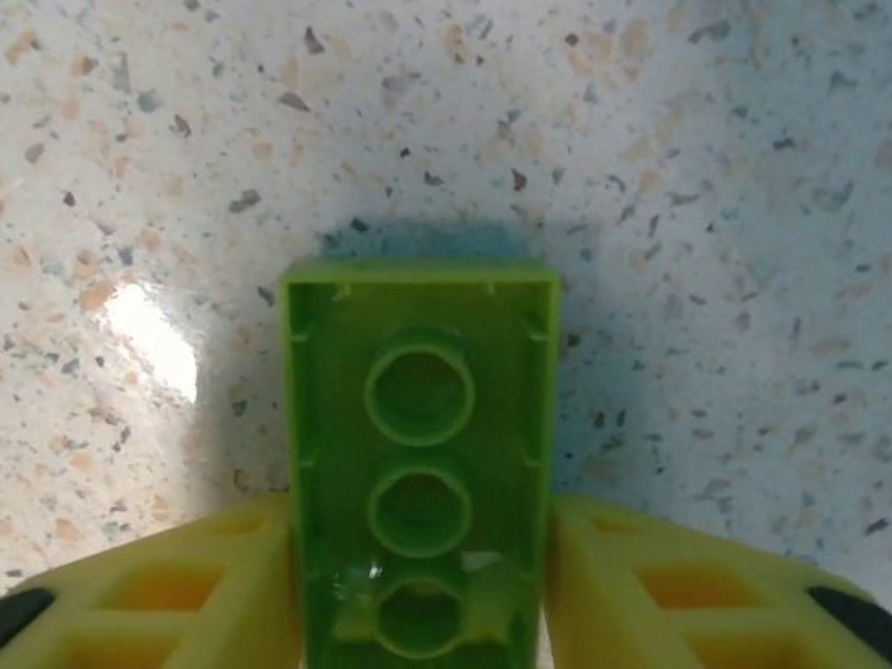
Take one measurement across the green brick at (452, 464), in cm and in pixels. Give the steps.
Real span ≈ 3.2 cm
Edges: (291, 464), (550, 464)
Apparent span = 550 - 291 = 259 px
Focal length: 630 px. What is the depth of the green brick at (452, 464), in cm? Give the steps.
Depth = focal length * real span / apparent span = 630 * 3.2 / 259 = 7.8 cm
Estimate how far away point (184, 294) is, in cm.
8.5
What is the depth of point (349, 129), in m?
0.080
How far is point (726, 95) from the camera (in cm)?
7.9
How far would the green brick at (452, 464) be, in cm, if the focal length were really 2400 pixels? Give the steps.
Depth = focal length * real span / apparent span = 2400 * 3.2 / 259 = 29.7 cm
